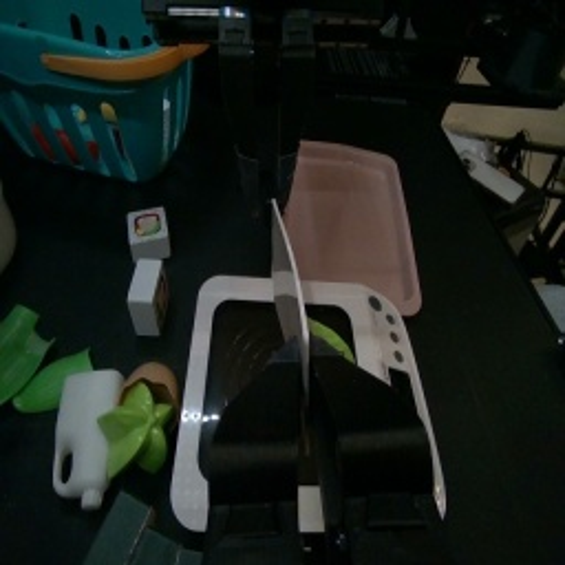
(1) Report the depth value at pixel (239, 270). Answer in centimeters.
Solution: 34.5 cm
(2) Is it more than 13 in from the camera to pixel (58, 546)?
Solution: no
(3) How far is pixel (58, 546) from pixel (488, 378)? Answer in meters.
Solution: 0.339 m
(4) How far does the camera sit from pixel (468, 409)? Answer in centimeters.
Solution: 28.6 cm
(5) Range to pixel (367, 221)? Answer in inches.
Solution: 15.7 in
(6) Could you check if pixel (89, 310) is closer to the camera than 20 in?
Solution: yes
